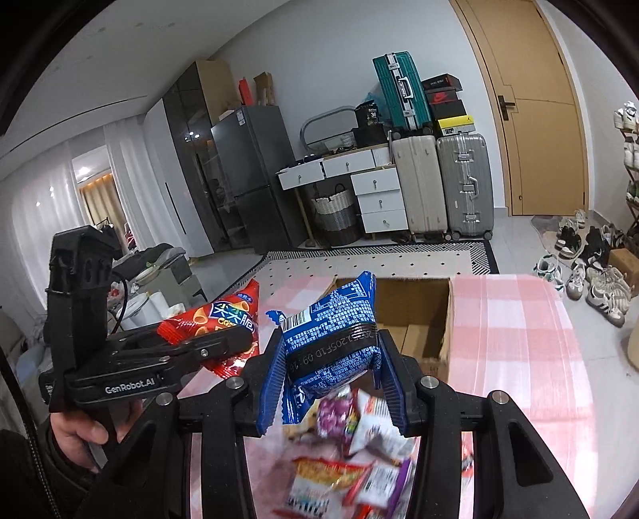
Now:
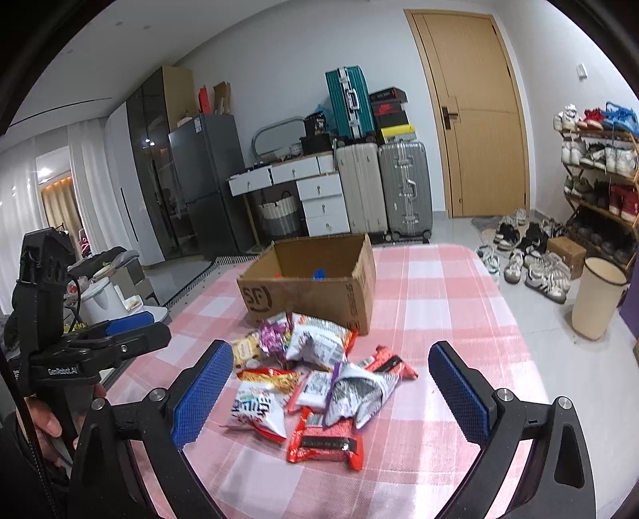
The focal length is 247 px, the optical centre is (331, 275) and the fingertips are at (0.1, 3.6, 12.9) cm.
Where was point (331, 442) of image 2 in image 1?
out of view
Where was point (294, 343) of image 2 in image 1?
[360, 437]
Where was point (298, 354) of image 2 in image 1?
[363, 447]
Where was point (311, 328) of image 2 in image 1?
[381, 420]
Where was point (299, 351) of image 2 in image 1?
[364, 446]
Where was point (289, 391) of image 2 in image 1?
[349, 486]
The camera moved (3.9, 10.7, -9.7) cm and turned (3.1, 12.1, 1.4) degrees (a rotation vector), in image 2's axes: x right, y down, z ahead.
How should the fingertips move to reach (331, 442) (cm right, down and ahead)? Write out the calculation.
Same point in image 1: out of view, so can't triangulate
Estimated depth ≈ 21.6 cm
Right of the camera ≈ 0.0 cm
Down from the camera ≈ 17.7 cm
Offset = (right, down, depth) - fingertips = (0.0, 17.7, 21.6) - (0.1, 3.6, 12.9) = (-0.1, 14.1, 8.7) cm
Between the fingers? no
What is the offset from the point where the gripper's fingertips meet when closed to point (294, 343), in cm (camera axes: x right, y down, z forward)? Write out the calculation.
Same point in image 1: (360, 437)
Lens distortion: too large to triangulate
Estimated depth ≈ 32.5 cm
Right of the camera ≈ -5.0 cm
Down from the camera ≈ 9.3 cm
Offset = (right, down, depth) - fingertips = (-5.0, 9.3, 32.5) - (0.1, 3.6, 12.9) = (-5.1, 5.7, 19.6) cm
Between the fingers? no
